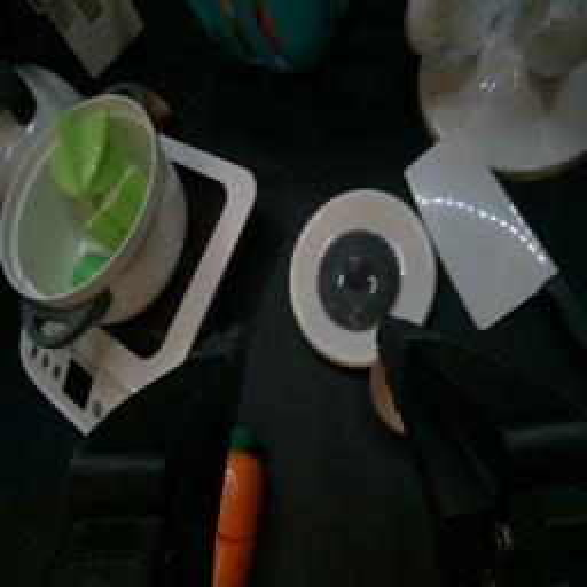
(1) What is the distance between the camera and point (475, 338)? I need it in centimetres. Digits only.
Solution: 21.7
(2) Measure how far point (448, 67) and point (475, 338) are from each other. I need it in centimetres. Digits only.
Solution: 15.0
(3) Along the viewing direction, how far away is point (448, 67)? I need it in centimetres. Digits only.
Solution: 26.0
